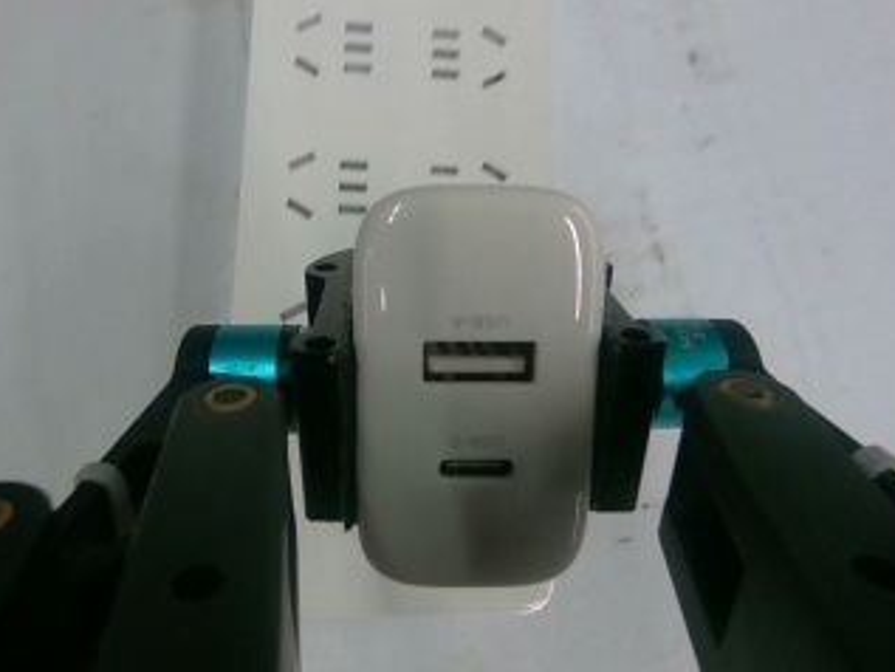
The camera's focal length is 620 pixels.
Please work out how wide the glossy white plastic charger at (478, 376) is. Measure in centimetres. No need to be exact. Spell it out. three centimetres
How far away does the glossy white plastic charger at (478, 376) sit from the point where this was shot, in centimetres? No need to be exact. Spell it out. nine centimetres
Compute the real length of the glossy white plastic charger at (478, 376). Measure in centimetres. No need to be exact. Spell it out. six centimetres
